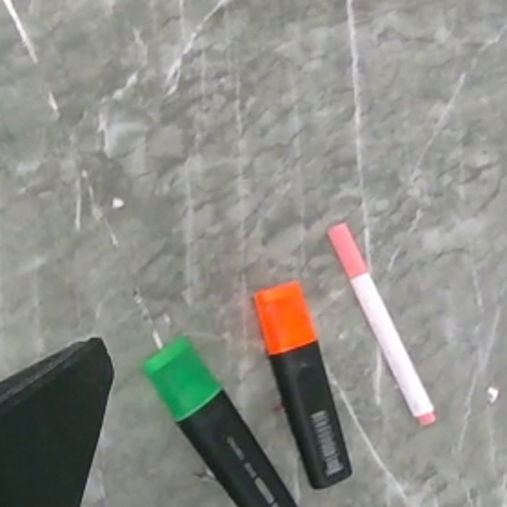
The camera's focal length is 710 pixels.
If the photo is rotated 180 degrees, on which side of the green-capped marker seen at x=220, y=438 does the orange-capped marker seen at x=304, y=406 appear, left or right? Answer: left
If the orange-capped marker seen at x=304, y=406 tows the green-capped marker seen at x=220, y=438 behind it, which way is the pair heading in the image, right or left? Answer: right
